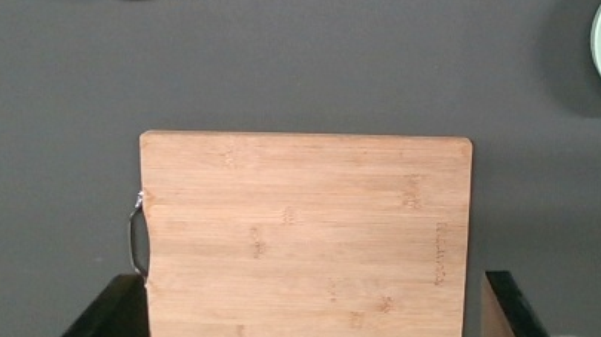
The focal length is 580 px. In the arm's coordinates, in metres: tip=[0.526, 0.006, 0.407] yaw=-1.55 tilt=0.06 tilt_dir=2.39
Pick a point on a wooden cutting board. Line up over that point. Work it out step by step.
Wooden cutting board: at (300, 245)
Where the gripper would land: (360, 99)
Gap right in the image ≈ -0.065 m
Gap up in the image ≈ -0.150 m
Image right, in the arm's axes = (cos(yaw), sin(yaw)) = (cos(-1.55), sin(-1.55)) = (0.021, -1.000)
Image up, in the arm's axes = (-sin(yaw), cos(yaw)) = (1.000, 0.021)
Move = gap right × image right + gap up × image up = -0.065 × (0.021, -1.000) + (-0.150) × (1.000, 0.021) = (-0.151, 0.062) m
Target = tip + move = (0.526, 0.006) + (-0.151, 0.062) = (0.375, 0.068) m
Distance to move = √((-0.151)² + 0.062²) = 0.163 m
Lined up before the move (within 0.02 m)? 0.163 ≥ 0.02, so no
